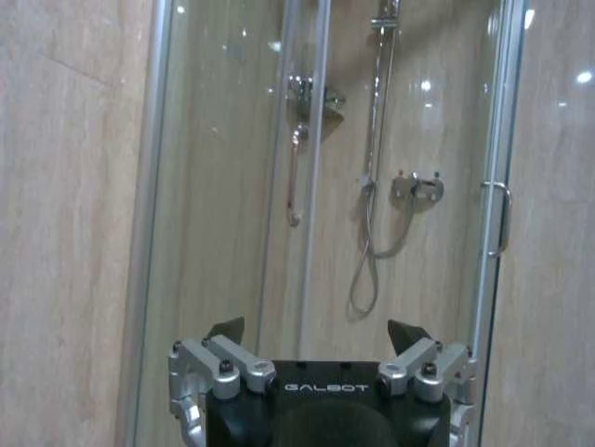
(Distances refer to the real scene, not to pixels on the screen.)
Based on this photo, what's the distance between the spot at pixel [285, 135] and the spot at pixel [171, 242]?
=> From the spot at pixel [285, 135] to the spot at pixel [171, 242] it is 40.2 centimetres.
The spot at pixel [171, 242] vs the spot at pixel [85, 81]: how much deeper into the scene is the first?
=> From the camera, the spot at pixel [171, 242] is more distant than the spot at pixel [85, 81] by 17.3 centimetres.
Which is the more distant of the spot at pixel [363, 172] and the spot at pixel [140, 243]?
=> Of the spot at pixel [363, 172] and the spot at pixel [140, 243], the one sitting further away is the spot at pixel [363, 172].
